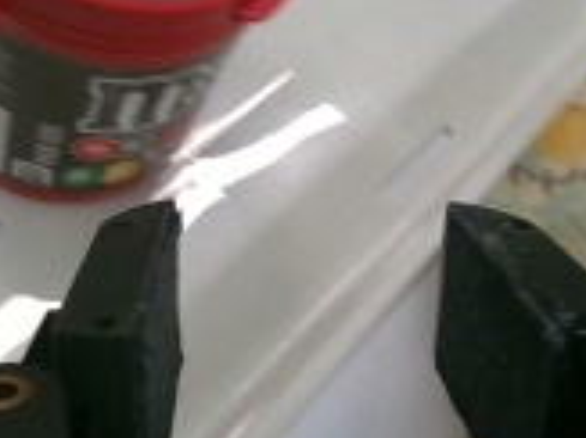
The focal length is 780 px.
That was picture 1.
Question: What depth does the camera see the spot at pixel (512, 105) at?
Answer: The spot at pixel (512, 105) sits about 24.2 cm away.

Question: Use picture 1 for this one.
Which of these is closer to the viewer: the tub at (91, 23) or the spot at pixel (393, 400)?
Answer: The tub at (91, 23).

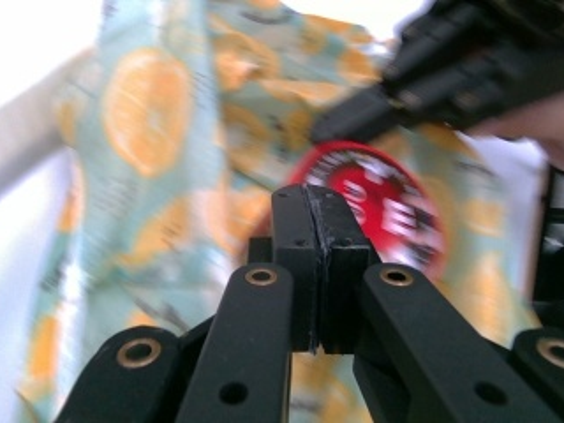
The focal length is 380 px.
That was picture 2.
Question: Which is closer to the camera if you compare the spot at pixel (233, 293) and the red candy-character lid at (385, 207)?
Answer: The spot at pixel (233, 293) is closest.

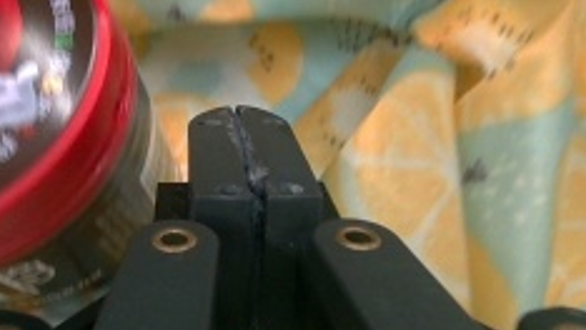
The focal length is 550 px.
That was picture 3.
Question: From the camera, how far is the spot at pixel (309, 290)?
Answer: 8.0 cm.

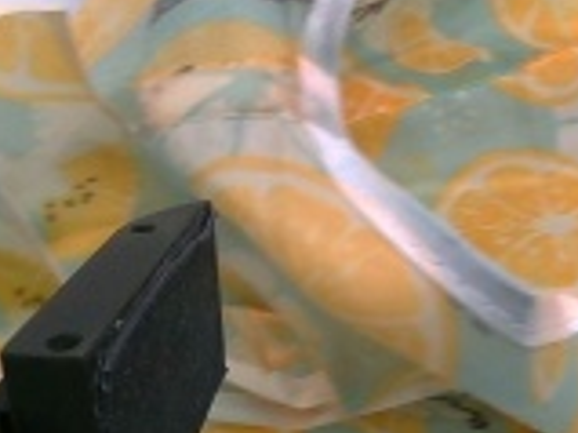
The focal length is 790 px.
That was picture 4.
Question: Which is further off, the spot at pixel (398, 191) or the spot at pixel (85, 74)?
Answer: The spot at pixel (85, 74) sits farther back.

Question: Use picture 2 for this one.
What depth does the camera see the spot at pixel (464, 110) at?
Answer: About 15.9 cm from the camera.

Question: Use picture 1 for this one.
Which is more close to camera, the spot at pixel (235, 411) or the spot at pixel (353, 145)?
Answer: The spot at pixel (235, 411), it seems.

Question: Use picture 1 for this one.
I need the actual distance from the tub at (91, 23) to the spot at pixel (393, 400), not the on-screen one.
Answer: Close to 12.0 cm.

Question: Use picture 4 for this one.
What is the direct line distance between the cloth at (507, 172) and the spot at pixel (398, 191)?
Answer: ~5.3 cm

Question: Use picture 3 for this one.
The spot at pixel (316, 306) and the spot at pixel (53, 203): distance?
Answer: roughly 4.0 cm

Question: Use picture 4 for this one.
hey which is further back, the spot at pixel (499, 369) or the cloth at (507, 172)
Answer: My answer is the cloth at (507, 172).

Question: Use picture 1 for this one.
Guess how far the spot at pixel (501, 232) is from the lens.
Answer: Approximately 9.7 cm.

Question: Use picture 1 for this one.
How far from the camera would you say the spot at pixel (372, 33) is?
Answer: I'd estimate 23.4 cm.

